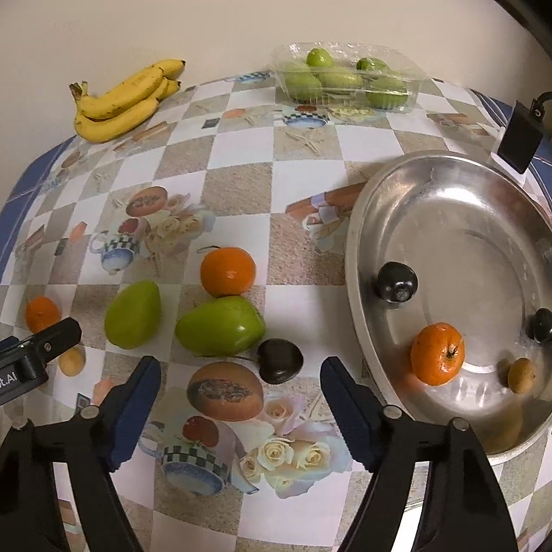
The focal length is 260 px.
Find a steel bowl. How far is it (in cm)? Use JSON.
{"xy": [401, 217], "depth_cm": 16.4}
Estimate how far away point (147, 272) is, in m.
0.215
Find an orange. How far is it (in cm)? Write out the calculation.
Location: (229, 269)
Endpoints: (200, 274), (255, 268)
Apparent size = √((255 − 200)² + (274 − 268)²) = 55 px
Actual size ≈ 3.5 cm
Distance from the camera = focal length × actual size ÷ apparent size = 260 × 3.5 ÷ 55 = 16.5 cm
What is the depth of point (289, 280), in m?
0.179
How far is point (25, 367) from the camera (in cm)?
8.7
